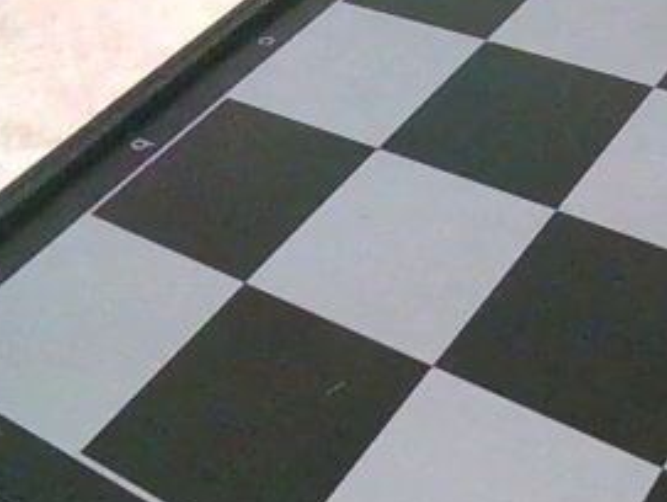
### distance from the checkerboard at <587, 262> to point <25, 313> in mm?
98mm

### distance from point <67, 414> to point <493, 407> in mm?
68mm

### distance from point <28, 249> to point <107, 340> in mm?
32mm

